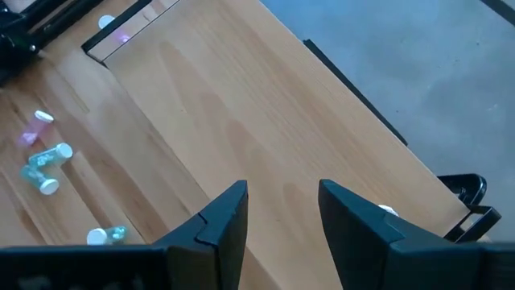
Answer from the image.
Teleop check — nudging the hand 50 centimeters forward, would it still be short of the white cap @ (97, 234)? No.
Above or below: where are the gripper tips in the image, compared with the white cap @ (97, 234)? Above.
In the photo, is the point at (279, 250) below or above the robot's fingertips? Below.
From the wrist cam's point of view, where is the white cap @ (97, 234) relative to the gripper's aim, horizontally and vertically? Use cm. Left by 24.7 centimeters / down by 19.5 centimeters.
